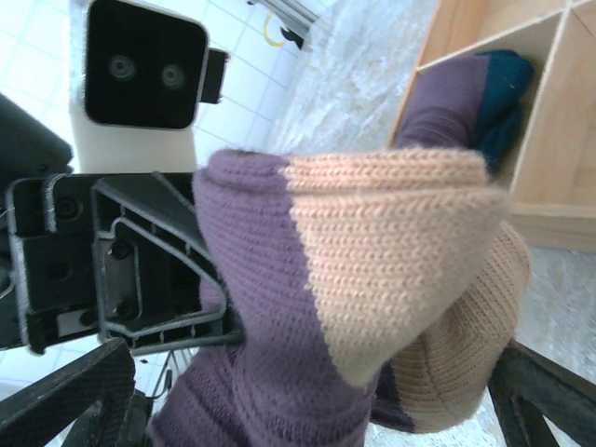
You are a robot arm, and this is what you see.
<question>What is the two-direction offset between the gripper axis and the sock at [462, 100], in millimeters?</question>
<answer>93 millimeters to the right, then 44 millimeters up</answer>
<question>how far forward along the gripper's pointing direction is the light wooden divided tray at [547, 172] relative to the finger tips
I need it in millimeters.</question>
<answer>104 millimeters</answer>
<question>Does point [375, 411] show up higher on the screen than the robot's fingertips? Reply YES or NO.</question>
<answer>NO</answer>
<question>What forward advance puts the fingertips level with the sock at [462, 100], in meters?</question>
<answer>0.161 meters</answer>
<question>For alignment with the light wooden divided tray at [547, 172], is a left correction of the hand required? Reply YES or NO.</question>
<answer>NO</answer>
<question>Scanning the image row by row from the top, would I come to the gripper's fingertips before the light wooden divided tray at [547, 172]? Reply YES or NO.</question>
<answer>NO</answer>
